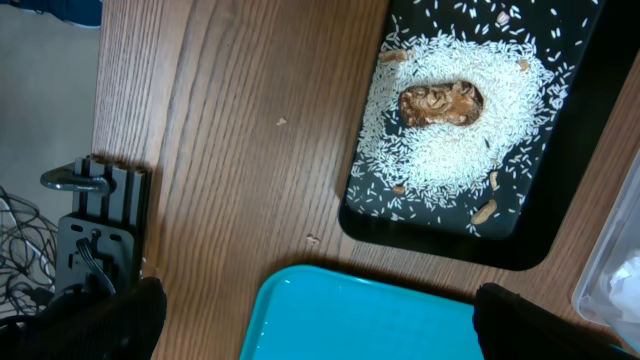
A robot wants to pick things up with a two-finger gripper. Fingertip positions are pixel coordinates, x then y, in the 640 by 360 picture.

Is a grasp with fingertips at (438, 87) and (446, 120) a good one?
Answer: No

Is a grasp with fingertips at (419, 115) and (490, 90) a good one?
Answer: No

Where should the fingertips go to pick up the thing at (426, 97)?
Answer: [[386, 105], [490, 95]]

